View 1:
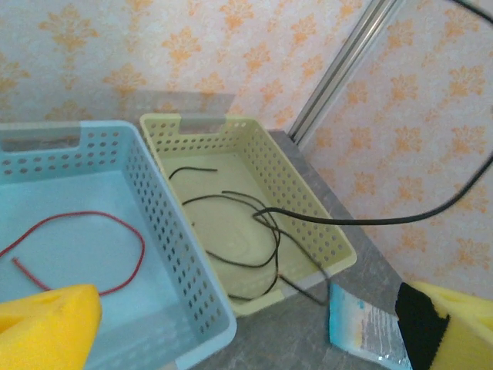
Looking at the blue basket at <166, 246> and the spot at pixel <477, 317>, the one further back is the blue basket at <166, 246>.
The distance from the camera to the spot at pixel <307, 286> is 0.338 m.
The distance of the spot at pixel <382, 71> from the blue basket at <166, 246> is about 0.508 m.
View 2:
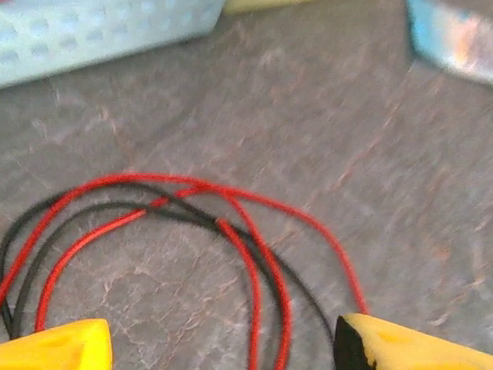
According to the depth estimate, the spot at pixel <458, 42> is 0.377 m from the camera.
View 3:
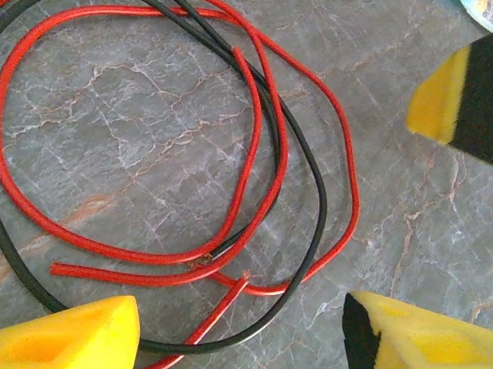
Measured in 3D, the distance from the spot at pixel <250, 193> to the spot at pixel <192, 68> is 0.058 m.
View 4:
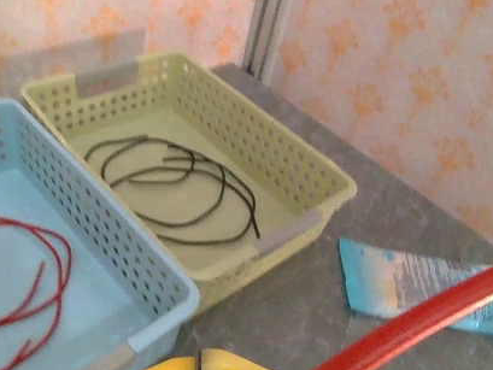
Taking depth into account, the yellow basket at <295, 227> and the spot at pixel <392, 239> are 0.186 m apart.
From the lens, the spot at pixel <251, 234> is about 0.495 m away.
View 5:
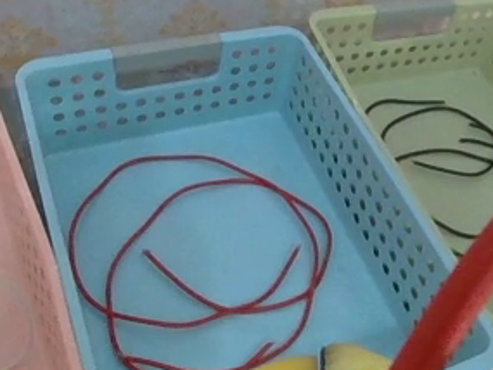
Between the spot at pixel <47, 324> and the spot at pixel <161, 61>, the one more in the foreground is the spot at pixel <47, 324>.
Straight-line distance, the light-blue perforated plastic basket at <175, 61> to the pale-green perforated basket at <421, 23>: 0.225 m.
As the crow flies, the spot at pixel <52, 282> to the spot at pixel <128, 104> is 0.184 m.
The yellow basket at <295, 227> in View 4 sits 0.403 m from the camera.
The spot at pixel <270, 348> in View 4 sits 0.404 m from the camera.
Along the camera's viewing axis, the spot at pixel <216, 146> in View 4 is 0.585 m out.
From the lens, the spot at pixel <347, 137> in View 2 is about 0.283 m away.
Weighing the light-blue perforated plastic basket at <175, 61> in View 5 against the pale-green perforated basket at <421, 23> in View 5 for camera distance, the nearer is the light-blue perforated plastic basket.
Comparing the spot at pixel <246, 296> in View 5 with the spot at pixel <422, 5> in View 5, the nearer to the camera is the spot at pixel <246, 296> in View 5.
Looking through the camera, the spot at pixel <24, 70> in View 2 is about 0.206 m away.
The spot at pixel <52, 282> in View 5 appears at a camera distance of 0.364 m.
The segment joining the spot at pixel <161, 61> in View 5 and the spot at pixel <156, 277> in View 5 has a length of 0.153 m.
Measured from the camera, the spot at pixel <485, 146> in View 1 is 0.467 m away.
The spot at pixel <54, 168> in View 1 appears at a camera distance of 0.377 m.
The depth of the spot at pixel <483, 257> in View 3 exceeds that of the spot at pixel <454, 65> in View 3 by 0.097 m.
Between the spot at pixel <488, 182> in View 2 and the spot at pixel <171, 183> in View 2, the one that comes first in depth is the spot at pixel <171, 183> in View 2.
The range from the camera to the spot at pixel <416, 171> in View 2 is 0.289 m.
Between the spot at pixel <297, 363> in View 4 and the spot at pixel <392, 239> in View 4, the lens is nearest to the spot at pixel <297, 363> in View 4.
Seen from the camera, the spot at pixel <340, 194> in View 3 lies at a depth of 0.180 m.
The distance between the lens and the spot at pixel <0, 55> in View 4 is 0.490 m.
